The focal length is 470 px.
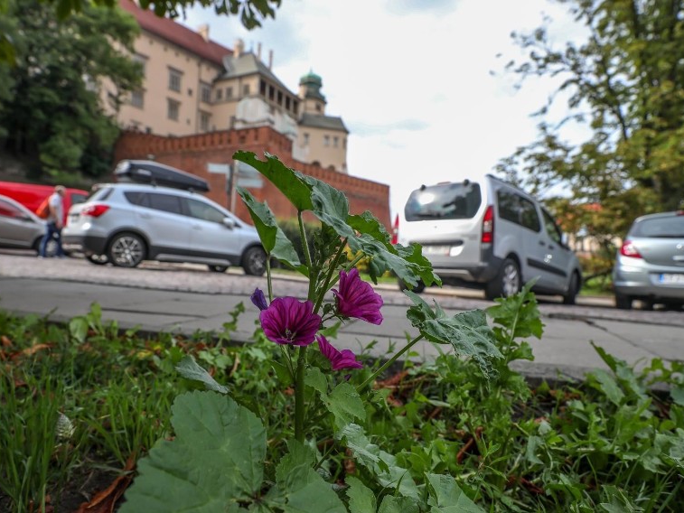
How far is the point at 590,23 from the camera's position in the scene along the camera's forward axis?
16.1 m

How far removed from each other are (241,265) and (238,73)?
42.0 m

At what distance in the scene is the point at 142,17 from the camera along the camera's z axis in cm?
4220

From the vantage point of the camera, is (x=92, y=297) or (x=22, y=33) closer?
(x=92, y=297)

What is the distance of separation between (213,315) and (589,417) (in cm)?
225

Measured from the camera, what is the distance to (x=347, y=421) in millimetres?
726

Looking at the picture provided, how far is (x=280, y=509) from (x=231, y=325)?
129cm

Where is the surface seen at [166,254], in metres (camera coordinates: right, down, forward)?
(-3.50, -0.04, 9.37)

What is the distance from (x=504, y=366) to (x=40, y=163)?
3409 centimetres

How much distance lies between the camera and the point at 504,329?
4.75ft

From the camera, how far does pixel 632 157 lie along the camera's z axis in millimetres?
12321

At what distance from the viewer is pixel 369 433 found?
42.5 inches

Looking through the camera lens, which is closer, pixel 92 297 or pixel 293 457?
pixel 293 457

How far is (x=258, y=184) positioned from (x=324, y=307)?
954 cm

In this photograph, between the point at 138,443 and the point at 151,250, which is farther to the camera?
the point at 151,250

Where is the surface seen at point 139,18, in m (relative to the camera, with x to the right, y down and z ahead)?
(-18.13, -21.31, 41.92)

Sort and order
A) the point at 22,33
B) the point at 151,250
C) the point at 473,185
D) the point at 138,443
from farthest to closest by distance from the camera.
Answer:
the point at 22,33
the point at 151,250
the point at 473,185
the point at 138,443

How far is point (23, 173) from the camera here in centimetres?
2772

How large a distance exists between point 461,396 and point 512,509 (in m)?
0.37

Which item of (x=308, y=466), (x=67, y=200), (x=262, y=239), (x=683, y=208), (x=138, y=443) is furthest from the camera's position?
(x=67, y=200)

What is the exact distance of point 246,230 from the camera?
10185 mm

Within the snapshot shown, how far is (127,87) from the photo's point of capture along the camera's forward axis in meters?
31.3

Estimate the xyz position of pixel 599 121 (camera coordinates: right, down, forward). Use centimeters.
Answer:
(803, -422, 1505)
